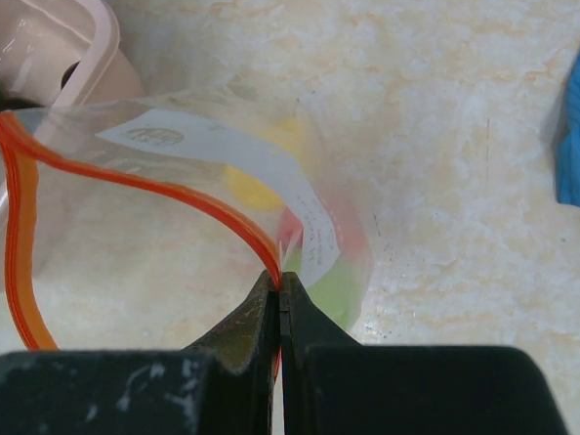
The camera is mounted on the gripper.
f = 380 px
Question: Let me know the depth of the spot at x=468, y=146. (in m)
Answer: ~0.412 m

Question: How far from the camera would you say the spot at x=560, y=274 is? (in m)
Answer: ~0.407 m

Question: From this vantage point, how far off is the spot at x=205, y=66? (in m)
Answer: ~0.416 m

